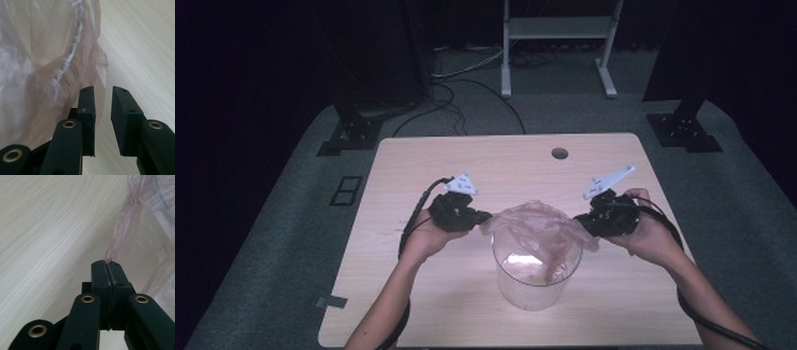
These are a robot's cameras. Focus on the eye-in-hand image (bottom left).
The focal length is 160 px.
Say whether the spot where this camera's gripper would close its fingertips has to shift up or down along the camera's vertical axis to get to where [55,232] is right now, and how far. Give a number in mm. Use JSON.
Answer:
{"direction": "up", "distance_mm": 58}

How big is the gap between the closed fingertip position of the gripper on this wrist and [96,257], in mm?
142

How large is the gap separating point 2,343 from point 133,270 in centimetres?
20.1

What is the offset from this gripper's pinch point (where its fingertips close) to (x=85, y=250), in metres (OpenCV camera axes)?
(-0.015, -0.027, 0.145)

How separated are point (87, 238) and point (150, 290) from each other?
13.0 cm

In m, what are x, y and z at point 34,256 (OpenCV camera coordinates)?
(-0.083, -0.010, 0.246)

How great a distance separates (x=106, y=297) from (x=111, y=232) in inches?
8.48

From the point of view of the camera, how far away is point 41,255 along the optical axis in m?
0.248

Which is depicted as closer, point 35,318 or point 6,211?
point 35,318

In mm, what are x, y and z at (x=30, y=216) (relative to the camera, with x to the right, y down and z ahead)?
(-103, -82, 286)

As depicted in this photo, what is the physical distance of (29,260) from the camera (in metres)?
0.242

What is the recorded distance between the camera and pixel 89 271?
24.0cm

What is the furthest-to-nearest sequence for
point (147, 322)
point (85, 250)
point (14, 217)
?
point (14, 217) → point (85, 250) → point (147, 322)

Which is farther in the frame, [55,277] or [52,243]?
[52,243]

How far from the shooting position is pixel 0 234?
0.861ft

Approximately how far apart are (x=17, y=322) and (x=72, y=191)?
265 mm

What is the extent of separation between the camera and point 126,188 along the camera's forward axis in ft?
1.147

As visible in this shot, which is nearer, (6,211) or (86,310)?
(86,310)

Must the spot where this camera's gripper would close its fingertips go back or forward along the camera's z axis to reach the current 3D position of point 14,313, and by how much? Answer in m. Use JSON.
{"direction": "forward", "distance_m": 0.090}

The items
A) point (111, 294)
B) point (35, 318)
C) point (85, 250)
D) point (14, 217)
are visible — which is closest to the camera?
point (111, 294)

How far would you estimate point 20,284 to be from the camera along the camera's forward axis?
22.2 cm

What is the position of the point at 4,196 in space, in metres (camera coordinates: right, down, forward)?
(-0.160, -0.128, 0.308)

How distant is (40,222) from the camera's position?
11.08 inches

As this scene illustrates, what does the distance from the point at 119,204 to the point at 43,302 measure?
23.9 cm

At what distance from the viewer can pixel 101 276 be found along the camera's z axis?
92mm

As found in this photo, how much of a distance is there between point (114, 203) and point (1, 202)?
0.217 metres

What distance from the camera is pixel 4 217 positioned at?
281 millimetres
